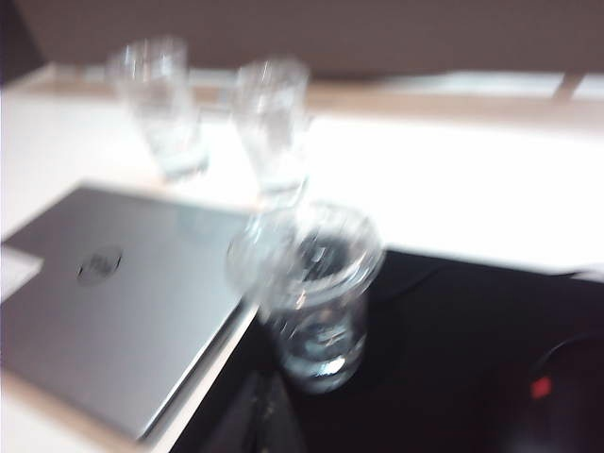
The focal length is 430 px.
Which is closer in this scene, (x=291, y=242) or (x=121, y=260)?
(x=291, y=242)

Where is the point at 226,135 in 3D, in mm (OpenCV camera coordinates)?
(-121, -135, 648)

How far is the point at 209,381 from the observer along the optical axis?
1.043 ft

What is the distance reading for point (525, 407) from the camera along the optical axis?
0.27 metres

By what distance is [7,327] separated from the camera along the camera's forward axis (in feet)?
1.22

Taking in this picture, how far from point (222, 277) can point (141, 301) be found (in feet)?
0.23

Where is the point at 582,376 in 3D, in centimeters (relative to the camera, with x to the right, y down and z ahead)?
(17.8, 9.8, 27.8)

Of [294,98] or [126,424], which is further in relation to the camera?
[294,98]

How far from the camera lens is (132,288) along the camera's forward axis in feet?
1.26

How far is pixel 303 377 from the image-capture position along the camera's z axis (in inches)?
11.61

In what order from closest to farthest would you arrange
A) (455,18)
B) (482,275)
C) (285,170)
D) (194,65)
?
(482,275)
(285,170)
(455,18)
(194,65)

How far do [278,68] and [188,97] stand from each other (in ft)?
0.49

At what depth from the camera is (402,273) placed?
1.224 ft

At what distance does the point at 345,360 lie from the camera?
29.1 centimetres

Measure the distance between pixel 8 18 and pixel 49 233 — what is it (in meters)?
0.76

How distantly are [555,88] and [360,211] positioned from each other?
36.4 centimetres

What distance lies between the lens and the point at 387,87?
0.69 meters

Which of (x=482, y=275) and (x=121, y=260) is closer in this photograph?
(x=482, y=275)

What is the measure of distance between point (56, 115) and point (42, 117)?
0.101 feet

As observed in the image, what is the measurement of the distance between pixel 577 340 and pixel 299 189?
0.30 m

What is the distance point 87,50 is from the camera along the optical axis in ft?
2.95

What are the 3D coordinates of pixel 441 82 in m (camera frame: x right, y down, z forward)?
(0.208, -0.222, 0.670)

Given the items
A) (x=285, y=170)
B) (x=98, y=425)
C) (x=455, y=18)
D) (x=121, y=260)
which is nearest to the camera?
(x=98, y=425)
